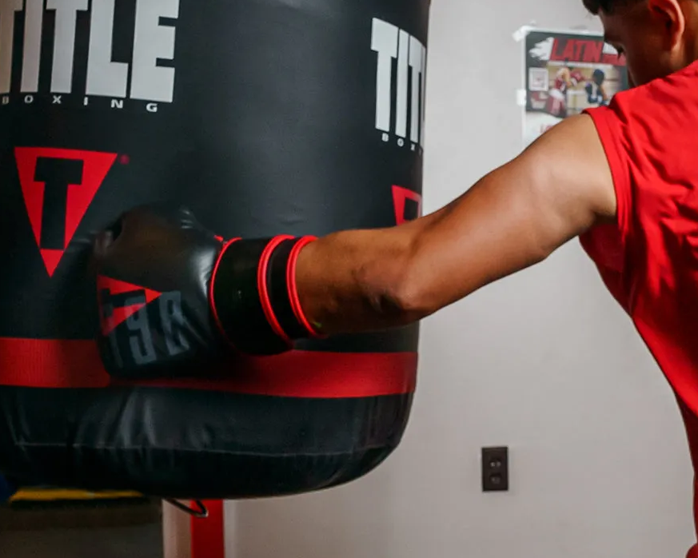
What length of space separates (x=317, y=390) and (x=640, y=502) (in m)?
1.38

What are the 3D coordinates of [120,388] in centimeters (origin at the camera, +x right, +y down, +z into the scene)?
(-22, 11, 88)

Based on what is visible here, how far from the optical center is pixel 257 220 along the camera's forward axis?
892mm

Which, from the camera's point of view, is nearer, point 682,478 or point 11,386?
point 11,386

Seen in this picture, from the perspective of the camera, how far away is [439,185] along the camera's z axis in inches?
76.3

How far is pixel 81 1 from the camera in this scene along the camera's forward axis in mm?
864

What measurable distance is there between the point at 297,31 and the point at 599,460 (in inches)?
57.3

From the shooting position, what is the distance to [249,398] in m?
0.89

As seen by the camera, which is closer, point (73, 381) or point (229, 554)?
point (73, 381)

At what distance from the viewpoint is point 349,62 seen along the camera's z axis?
927 mm

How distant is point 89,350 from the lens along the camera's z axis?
0.88m

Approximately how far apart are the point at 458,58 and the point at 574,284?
58cm

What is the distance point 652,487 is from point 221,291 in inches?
60.6

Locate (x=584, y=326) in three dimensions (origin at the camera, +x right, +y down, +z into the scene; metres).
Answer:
(0.55, 0.11, 2.00)

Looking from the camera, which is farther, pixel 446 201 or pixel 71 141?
pixel 446 201

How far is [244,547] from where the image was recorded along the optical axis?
1.92 metres

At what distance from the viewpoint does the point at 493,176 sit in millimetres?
805

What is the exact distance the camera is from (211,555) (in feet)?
5.72

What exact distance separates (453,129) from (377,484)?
2.64ft

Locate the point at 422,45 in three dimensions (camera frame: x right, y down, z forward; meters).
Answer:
(0.09, -0.28, 1.05)

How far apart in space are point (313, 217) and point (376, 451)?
288 mm
